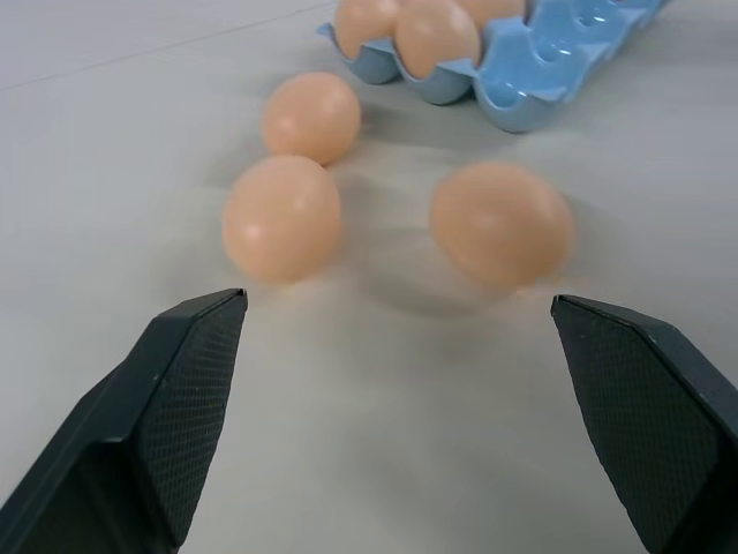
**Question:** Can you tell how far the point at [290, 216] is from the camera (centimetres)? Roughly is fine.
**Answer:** Relative to the camera, the point at [290, 216] sits at a depth of 15 cm.

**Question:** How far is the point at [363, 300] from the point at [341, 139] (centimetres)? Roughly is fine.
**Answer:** In the real scene, the point at [363, 300] and the point at [341, 139] are separated by 8 cm, point to point.

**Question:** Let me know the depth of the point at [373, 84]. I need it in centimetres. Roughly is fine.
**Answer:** The camera is separated from the point at [373, 84] by 26 cm.

